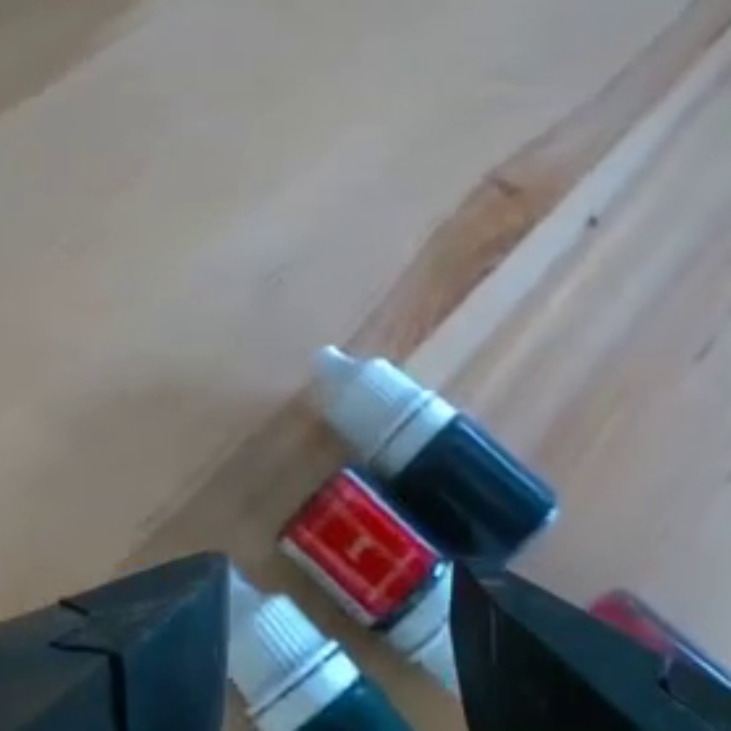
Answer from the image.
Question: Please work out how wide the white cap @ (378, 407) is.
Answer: About 1.5 cm.

